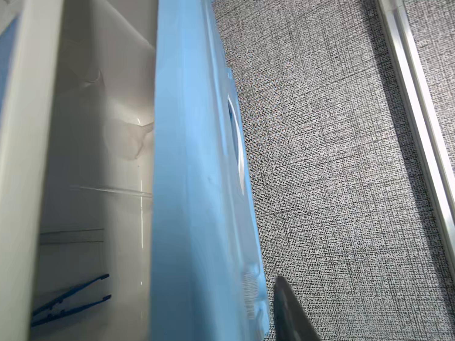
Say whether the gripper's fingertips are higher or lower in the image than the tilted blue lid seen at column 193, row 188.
Lower.

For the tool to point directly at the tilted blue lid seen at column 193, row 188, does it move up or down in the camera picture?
Up.

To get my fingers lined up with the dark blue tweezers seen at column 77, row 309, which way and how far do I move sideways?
Left by 7 inches.

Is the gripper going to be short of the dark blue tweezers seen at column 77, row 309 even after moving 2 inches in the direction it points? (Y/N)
Y.

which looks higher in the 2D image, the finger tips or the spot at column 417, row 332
The finger tips.

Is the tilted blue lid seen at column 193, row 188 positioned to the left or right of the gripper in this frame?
Left.

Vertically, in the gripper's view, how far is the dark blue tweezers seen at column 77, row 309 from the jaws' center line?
Down by 5 inches.

